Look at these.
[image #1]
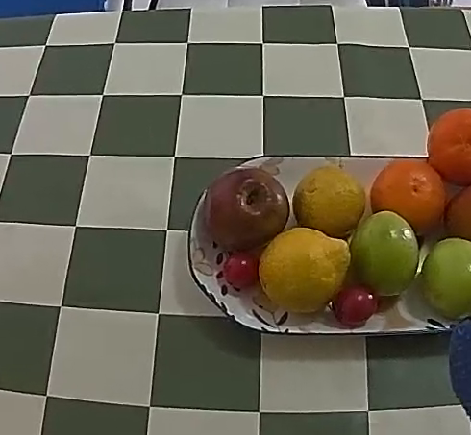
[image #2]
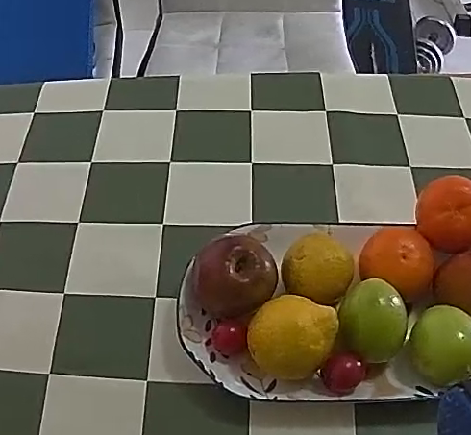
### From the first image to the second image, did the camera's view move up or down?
up

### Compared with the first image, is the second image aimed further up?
yes

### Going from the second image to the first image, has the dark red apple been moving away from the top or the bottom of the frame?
the bottom

